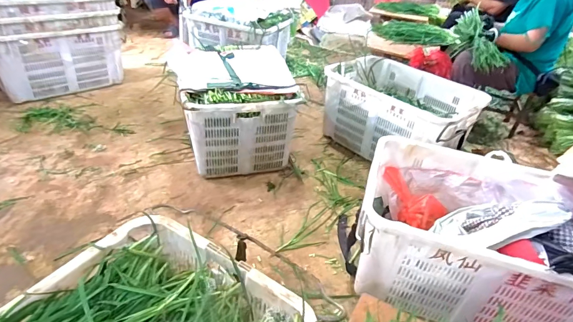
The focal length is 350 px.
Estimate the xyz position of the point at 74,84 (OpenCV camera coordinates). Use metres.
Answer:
(-1.188, -0.429, 1.972)

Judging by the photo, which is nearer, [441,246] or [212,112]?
[441,246]

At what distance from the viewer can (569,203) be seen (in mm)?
992

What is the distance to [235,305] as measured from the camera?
2.301ft

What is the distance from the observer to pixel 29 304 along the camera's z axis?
0.602m

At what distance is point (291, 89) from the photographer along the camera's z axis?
138.9cm

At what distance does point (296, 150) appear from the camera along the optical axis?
67.12 inches

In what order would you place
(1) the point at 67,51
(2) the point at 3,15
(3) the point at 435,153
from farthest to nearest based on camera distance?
(1) the point at 67,51, (2) the point at 3,15, (3) the point at 435,153

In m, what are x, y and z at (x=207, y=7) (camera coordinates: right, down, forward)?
(-0.531, -1.031, 2.368)

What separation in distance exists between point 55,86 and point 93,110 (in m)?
0.278

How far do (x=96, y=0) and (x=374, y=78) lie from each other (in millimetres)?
1578

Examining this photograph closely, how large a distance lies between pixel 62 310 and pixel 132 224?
194 millimetres

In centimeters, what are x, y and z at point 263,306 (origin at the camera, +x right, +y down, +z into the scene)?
(-4.8, 29.5, 71.6)

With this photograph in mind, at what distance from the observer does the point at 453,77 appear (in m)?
1.889

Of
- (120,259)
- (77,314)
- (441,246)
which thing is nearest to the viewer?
(77,314)

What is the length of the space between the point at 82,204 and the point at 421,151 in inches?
48.16

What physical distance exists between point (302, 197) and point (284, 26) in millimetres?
1421

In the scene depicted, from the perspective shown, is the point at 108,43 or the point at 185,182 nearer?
the point at 185,182

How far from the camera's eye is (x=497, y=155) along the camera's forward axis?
1059mm

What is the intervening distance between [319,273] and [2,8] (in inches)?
72.90

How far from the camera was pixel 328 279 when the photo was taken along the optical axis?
112.4cm

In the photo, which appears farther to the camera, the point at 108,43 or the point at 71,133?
the point at 108,43

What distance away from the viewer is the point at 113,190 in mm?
1364
